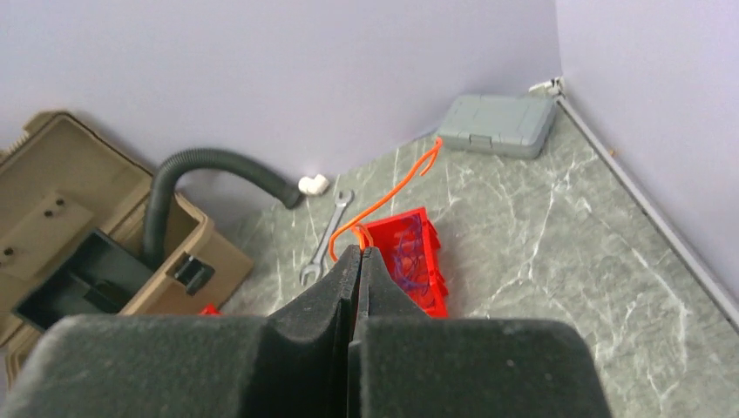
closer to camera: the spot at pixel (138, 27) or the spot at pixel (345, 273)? the spot at pixel (345, 273)
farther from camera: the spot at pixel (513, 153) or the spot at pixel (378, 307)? the spot at pixel (513, 153)
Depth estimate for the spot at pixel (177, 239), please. approximately 84.8 centimeters
